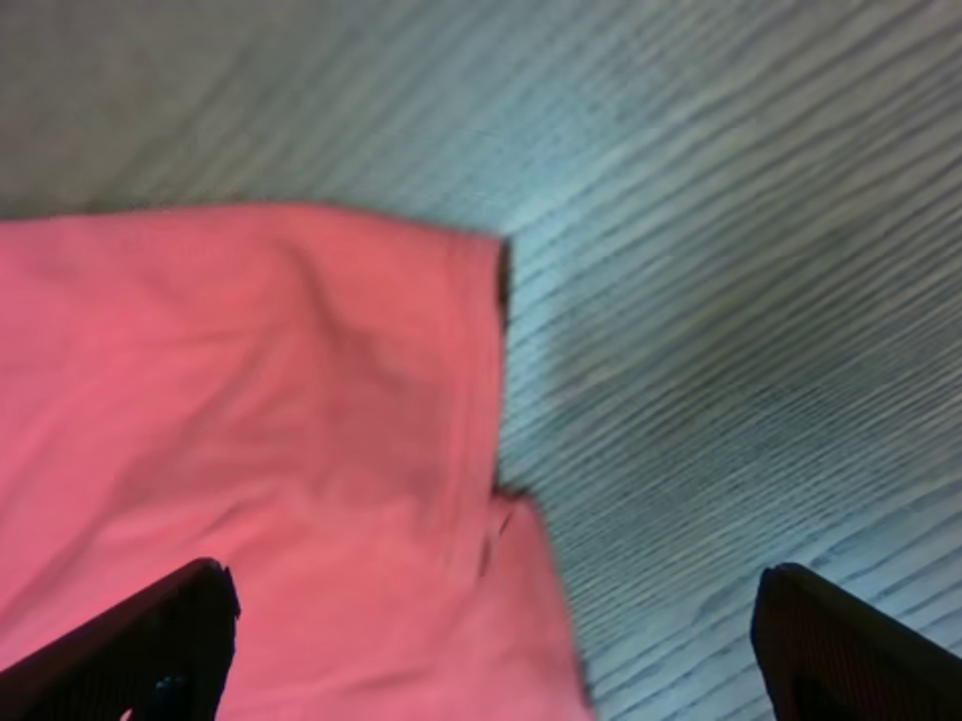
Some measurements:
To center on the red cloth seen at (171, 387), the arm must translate left.
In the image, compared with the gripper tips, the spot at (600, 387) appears higher.
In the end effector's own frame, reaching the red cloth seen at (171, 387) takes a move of 0.144 m to the left, 0.060 m down and 0.182 m forward.
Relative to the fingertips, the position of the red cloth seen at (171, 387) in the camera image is higher.
